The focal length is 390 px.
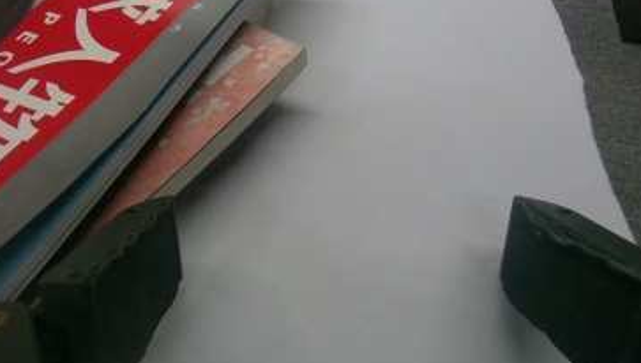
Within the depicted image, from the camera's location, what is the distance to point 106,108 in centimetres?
9.6

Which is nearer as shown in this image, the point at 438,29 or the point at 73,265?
the point at 73,265

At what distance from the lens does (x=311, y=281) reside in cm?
10.4

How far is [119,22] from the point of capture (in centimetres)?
11.5

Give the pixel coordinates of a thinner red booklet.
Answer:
[216,113]

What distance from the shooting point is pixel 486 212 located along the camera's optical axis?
112mm

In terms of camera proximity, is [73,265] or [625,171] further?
[625,171]

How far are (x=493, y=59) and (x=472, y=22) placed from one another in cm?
2.2

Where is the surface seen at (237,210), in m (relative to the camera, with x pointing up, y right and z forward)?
(-0.009, -0.026, 0.117)

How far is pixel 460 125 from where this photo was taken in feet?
0.428

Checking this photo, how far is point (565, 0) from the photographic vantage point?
3.705 feet

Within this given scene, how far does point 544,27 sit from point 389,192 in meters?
0.100

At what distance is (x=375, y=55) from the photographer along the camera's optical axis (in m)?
0.150

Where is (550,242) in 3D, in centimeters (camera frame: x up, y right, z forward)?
(-1.2, 4.4, 7.4)

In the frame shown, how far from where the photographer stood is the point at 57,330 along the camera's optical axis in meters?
0.057

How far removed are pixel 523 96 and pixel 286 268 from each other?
10.1cm

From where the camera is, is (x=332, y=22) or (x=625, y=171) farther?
(x=625, y=171)
